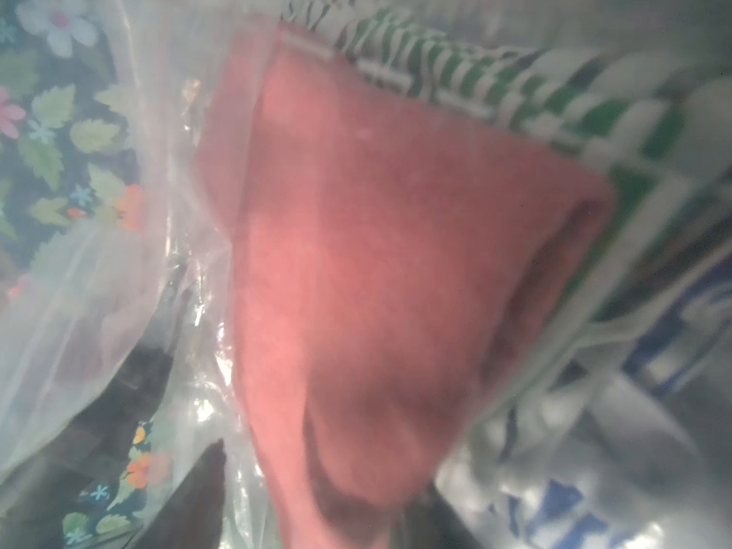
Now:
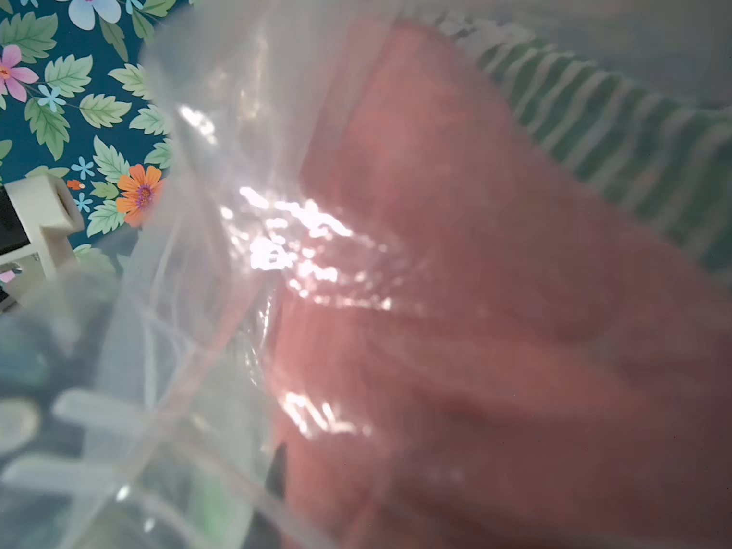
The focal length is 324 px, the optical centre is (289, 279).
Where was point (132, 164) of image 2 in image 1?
[128, 184]
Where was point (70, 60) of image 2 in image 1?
[54, 91]
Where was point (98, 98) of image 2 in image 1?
[86, 124]
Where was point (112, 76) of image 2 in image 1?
[97, 100]
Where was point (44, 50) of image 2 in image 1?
[29, 85]
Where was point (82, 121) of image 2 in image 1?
[74, 149]
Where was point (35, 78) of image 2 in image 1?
[23, 113]
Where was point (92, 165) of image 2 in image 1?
[89, 191]
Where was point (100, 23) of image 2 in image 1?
[78, 49]
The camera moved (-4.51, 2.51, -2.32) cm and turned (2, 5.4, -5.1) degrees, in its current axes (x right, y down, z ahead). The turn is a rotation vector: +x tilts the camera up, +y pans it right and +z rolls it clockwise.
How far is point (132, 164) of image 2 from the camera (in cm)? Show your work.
In image 1: (128, 184)
Lens distortion: small, but non-square pixels can throw off triangulation
Depth by eye: about 56.5 cm
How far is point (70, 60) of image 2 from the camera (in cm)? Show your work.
In image 1: (54, 91)
Lens distortion: small, but non-square pixels can throw off triangulation
Depth by eye: about 48.3 cm
